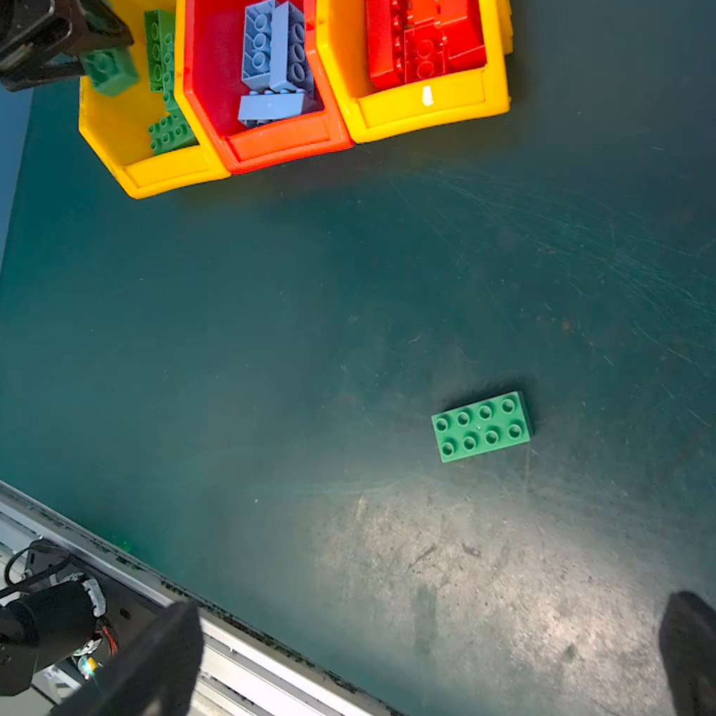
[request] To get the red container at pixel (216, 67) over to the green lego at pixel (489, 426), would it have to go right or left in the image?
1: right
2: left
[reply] 1
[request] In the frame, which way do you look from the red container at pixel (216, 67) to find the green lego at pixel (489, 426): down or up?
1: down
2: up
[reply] 1
